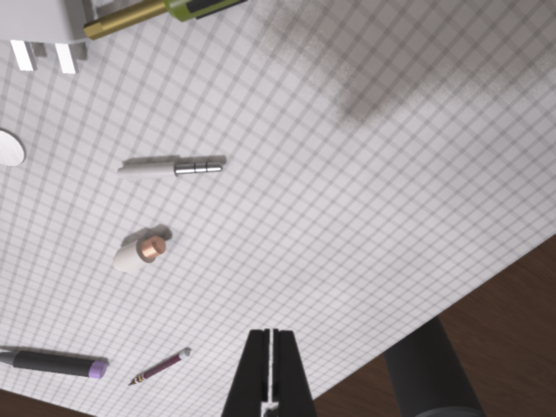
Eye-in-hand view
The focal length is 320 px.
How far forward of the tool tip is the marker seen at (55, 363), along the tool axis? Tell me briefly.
Around 0.100 meters to go.
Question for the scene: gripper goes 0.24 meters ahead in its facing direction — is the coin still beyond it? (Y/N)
N.
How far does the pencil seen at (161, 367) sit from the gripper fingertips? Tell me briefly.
The pencil seen at (161, 367) is 0.252 meters away.
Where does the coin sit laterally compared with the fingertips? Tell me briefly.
Approximately 0.167 meters to the left.
